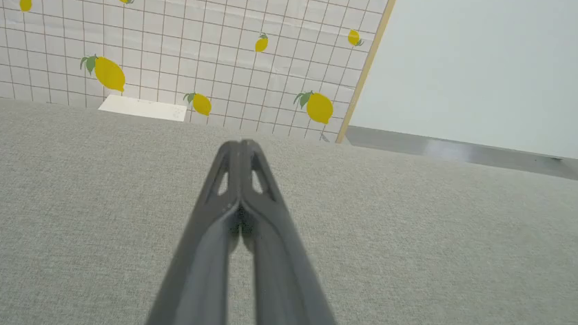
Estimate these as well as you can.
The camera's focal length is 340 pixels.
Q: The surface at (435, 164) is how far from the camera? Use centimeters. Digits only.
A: 51.4
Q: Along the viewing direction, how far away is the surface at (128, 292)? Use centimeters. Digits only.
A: 21.4
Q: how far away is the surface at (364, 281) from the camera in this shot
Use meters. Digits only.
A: 0.284
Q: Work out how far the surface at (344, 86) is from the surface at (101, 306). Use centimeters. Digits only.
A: 86.7
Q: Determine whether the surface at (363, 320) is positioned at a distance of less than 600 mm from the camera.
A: Yes.
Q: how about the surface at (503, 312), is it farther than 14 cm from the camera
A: Yes.
